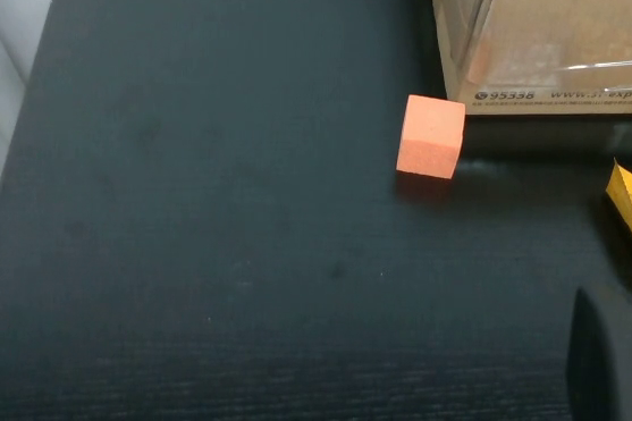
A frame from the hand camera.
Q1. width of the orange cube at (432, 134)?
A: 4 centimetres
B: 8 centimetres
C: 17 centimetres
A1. A: 4 centimetres

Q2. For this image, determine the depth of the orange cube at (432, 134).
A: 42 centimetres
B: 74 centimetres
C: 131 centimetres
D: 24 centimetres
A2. A: 42 centimetres

